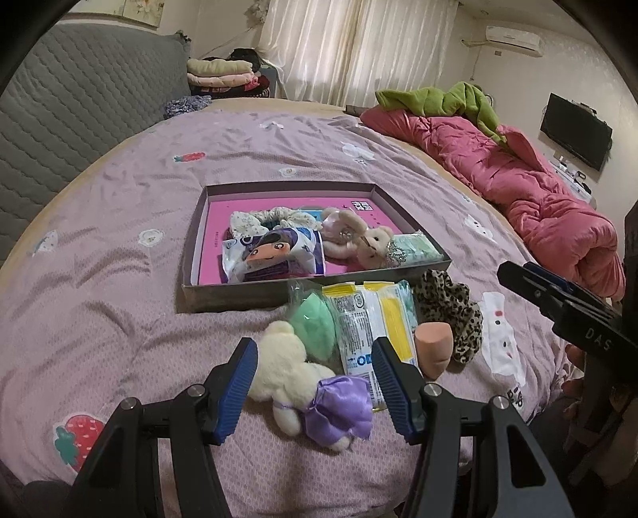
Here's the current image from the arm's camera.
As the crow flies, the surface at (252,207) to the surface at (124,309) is 9.5 inches.
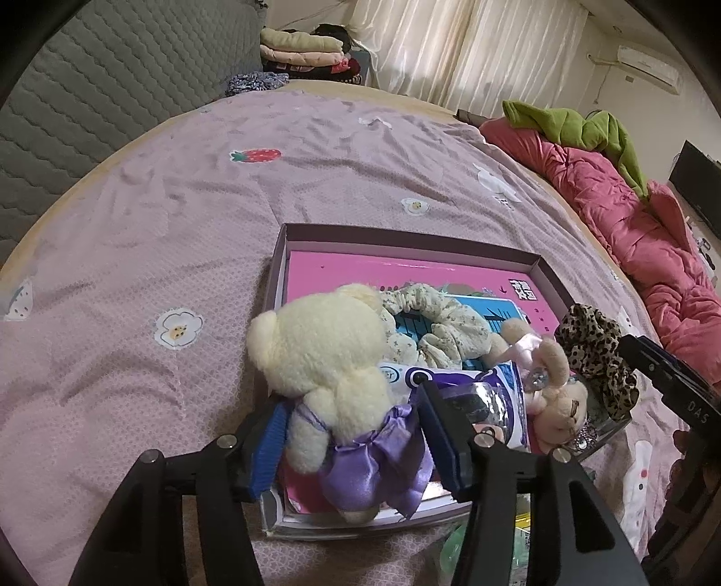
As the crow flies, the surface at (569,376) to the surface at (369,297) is 6.1 inches.
